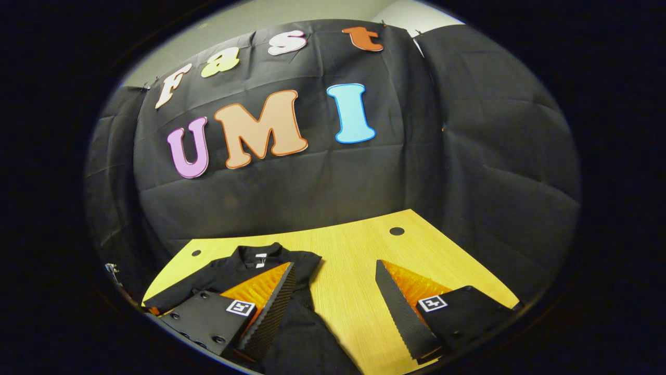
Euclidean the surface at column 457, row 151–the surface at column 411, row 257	69 centimetres.
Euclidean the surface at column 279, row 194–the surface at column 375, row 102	60 centimetres.
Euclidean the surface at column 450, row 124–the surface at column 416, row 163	35 centimetres.
